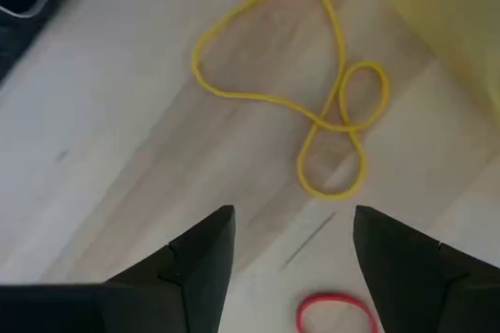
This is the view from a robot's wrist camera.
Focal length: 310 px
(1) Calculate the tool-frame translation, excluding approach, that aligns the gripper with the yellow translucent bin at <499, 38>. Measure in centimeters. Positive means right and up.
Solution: [+8.2, +6.2]
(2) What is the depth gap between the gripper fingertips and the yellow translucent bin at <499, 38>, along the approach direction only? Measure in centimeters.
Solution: 4.0
